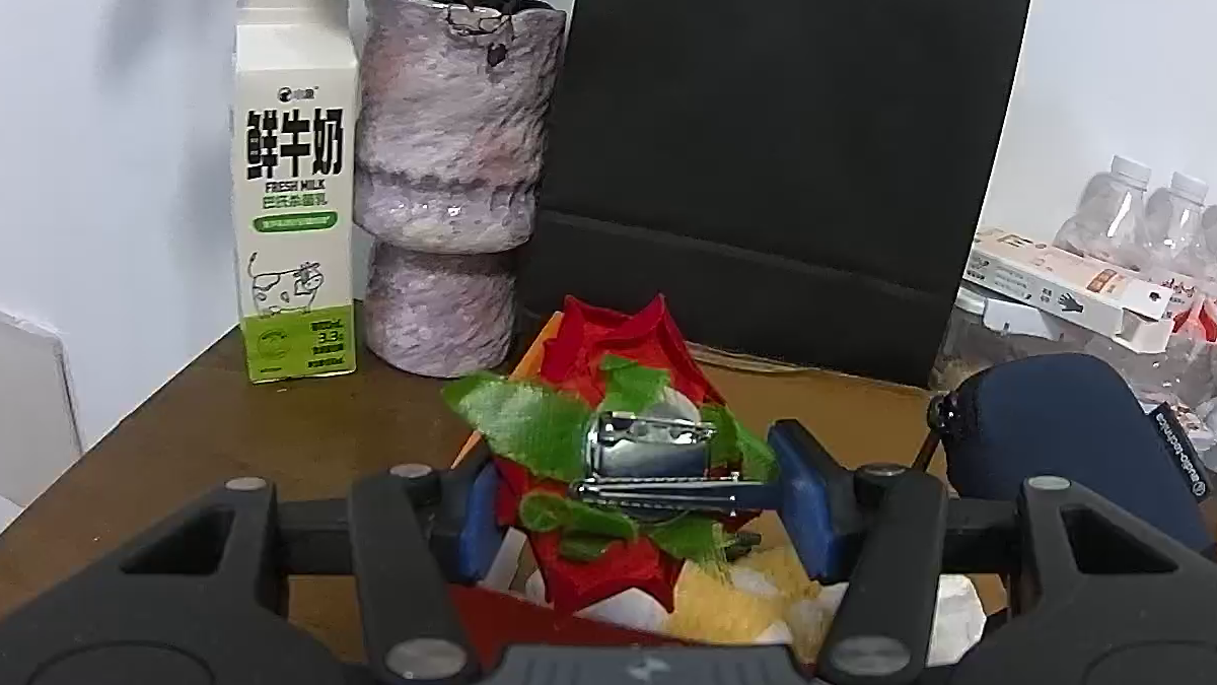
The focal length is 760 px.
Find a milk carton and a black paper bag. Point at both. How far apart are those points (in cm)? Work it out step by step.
Milk carton: pixel (296, 53), depth ~ 37.9 cm
Black paper bag: pixel (781, 98), depth ~ 40.4 cm
Gap in the image plane ~ 27.0 cm
Depth gap = 40.4 - 37.9 = 2.5 cm
Straight-line distance = sqrt(gap in the image plane**2 + depth gap**2) = sqrt(27.0**2 + 2.5**2) = 27.1 cm
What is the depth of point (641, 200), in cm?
42.9
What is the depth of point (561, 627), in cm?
22.1
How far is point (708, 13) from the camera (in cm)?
39.6
